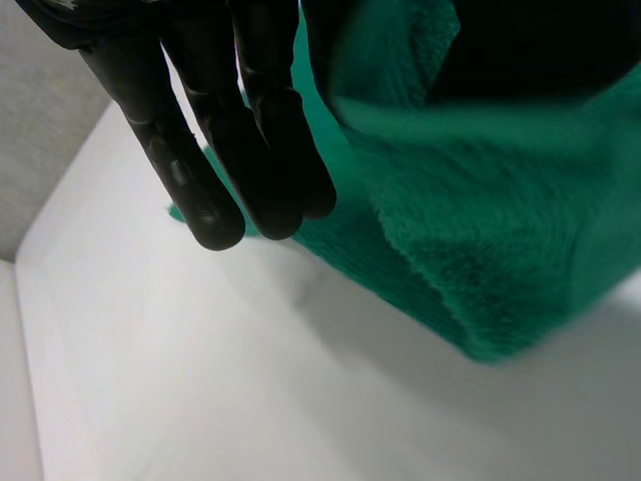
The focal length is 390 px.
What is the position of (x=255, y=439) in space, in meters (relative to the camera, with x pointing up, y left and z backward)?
(-0.106, 0.036, -0.212)

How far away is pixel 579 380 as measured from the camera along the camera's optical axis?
0.465ft

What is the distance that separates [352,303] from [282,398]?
6.4cm

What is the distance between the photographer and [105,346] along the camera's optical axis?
341 mm

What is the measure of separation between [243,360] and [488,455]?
0.143 m

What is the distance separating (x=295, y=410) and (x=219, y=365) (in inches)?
2.70

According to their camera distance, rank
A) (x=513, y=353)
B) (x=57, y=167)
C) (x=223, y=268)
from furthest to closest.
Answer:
(x=57, y=167) > (x=223, y=268) > (x=513, y=353)

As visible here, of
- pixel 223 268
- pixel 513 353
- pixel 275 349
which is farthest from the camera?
pixel 223 268

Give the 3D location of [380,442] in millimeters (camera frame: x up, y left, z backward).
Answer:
(-89, -26, -174)

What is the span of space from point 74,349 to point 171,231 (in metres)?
0.157

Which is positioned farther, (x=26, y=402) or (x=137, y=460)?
(x=26, y=402)

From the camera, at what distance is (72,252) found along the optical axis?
18.59 inches

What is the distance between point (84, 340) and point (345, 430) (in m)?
0.298

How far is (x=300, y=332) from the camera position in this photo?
0.727ft

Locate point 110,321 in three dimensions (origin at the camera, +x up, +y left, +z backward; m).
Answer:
(-0.070, 0.190, -0.352)

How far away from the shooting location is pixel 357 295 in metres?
0.209

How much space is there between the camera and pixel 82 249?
1.497 feet

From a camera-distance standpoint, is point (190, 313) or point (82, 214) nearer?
point (190, 313)

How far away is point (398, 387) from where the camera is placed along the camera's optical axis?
17.9cm

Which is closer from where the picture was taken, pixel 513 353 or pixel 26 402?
pixel 513 353

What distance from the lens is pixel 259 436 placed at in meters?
0.212

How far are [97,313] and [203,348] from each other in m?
0.172

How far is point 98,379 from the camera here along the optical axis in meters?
0.329
